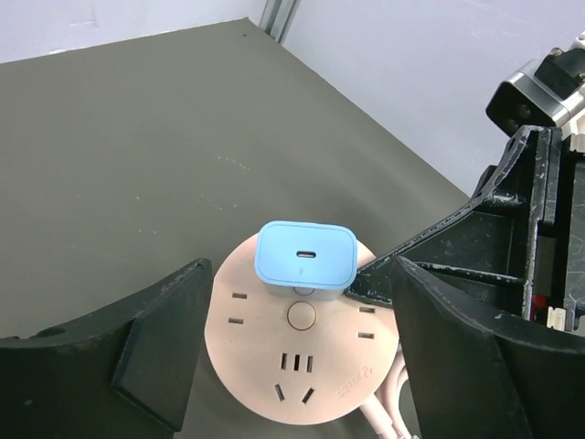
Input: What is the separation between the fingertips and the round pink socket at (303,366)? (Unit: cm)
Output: Around 5.0 cm to the round pink socket at (303,366).
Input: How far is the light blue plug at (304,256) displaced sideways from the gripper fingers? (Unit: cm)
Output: Best guess: 0.2 cm to the right.
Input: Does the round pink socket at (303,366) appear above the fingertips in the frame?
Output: No.
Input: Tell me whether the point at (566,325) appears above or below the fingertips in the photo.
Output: In the photo, the point at (566,325) is below the fingertips.
